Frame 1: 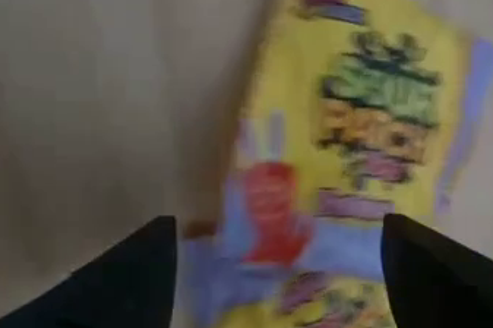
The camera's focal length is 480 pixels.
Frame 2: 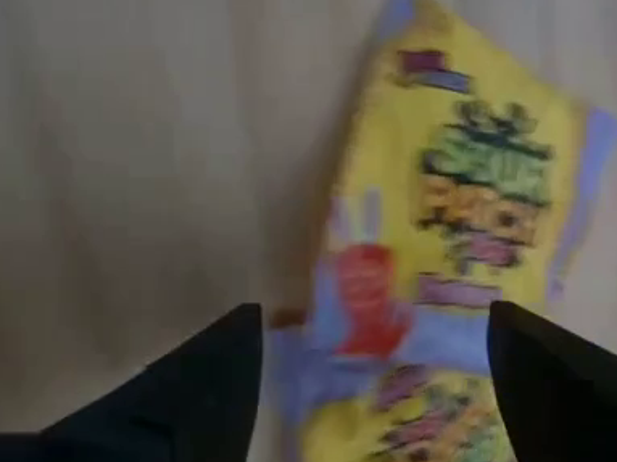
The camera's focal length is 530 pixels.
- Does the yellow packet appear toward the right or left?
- Right.
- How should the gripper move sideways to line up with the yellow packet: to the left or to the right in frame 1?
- Right.
